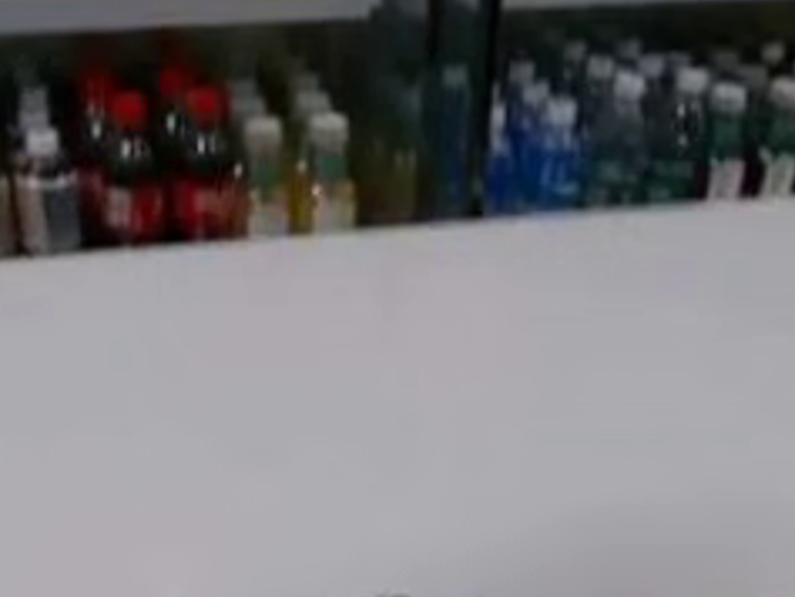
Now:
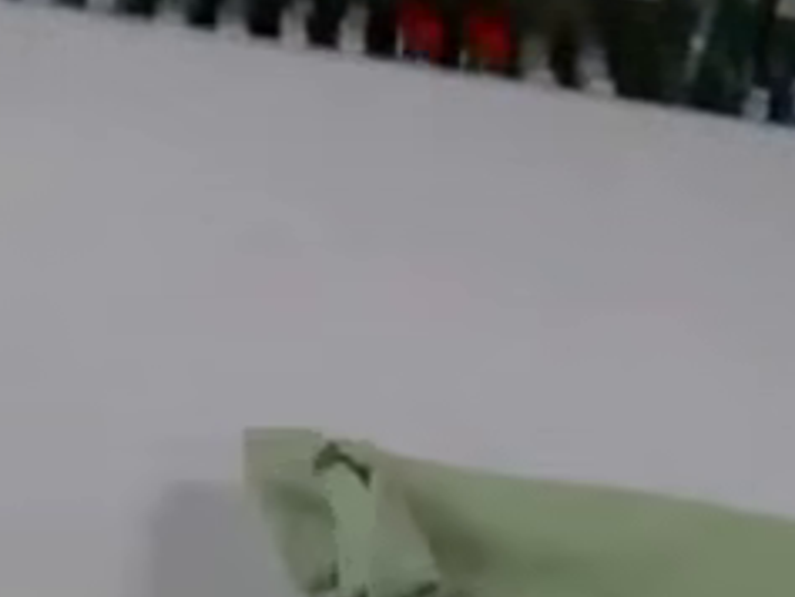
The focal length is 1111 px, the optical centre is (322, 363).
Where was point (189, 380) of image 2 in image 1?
out of view
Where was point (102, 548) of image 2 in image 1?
out of view
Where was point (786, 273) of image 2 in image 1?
out of view
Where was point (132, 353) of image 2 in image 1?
out of view
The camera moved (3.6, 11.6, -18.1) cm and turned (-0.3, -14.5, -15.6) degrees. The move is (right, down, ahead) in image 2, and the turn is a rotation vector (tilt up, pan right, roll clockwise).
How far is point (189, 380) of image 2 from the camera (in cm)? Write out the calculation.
Match in image 1: out of view, so can't triangulate
Depth ≈ 32.3 cm
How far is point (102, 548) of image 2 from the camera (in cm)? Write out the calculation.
Match in image 1: out of view, so can't triangulate
Depth ≈ 26.4 cm
